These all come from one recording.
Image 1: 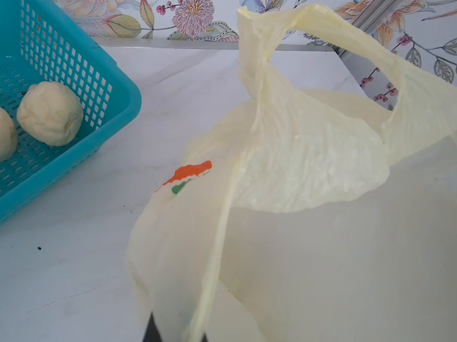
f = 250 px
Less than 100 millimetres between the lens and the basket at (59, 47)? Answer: No.
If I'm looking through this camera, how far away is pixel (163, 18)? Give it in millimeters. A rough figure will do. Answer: Pixel (163, 18) has a depth from the camera of 459 millimetres.
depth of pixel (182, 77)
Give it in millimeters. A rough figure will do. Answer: Pixel (182, 77) sits 440 millimetres from the camera.
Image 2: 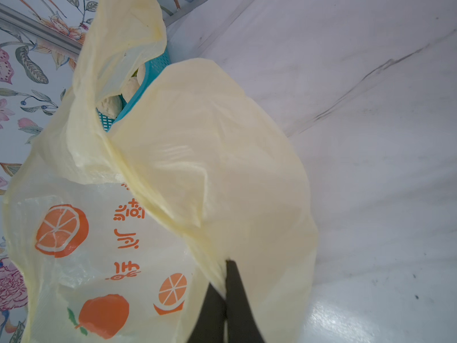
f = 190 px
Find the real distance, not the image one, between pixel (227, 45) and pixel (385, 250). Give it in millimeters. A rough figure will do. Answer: The vector from pixel (227, 45) to pixel (385, 250) has a length of 369 millimetres.
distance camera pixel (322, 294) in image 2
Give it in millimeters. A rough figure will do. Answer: Along the camera's viewing axis, pixel (322, 294) in image 2 is 240 millimetres out.
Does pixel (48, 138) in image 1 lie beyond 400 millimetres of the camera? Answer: No.
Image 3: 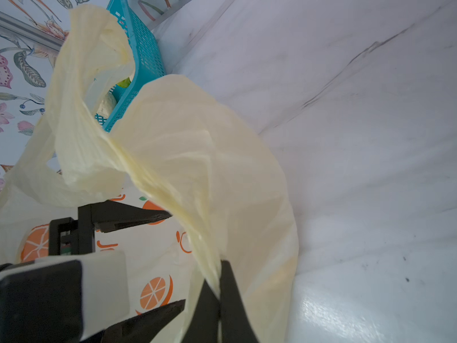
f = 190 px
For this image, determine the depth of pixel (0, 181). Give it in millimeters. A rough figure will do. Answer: Along the camera's viewing axis, pixel (0, 181) is 550 millimetres out.
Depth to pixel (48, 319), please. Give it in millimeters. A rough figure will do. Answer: Pixel (48, 319) appears at a camera distance of 68 millimetres.
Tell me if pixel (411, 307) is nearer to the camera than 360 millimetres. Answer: Yes.
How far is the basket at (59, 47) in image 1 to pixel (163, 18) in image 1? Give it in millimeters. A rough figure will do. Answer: Measured in 3D, the distance from the basket at (59, 47) in image 1 to pixel (163, 18) in image 1 is 250 millimetres.
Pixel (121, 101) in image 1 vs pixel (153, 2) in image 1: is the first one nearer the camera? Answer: Yes.
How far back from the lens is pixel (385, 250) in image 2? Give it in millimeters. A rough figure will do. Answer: As far as I can tell, pixel (385, 250) in image 2 is 208 millimetres from the camera.
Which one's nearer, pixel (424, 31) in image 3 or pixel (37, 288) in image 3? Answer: Looking at pixel (424, 31) in image 3 and pixel (37, 288) in image 3, the camera sits closer to pixel (37, 288) in image 3.
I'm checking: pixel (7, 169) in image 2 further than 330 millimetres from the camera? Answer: Yes.
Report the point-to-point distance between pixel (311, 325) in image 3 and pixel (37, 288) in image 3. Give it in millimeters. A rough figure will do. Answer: distance from pixel (311, 325) in image 3 to pixel (37, 288) in image 3 is roughly 275 millimetres
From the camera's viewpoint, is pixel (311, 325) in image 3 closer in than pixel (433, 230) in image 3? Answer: No.
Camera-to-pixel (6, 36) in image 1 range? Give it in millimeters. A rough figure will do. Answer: Pixel (6, 36) in image 1 has a depth from the camera of 280 millimetres.
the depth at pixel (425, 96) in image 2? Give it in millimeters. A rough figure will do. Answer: Looking through the camera, pixel (425, 96) in image 2 is about 196 millimetres away.
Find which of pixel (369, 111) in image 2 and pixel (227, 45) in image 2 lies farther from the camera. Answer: As for pixel (369, 111) in image 2 and pixel (227, 45) in image 2, the farther away is pixel (227, 45) in image 2.
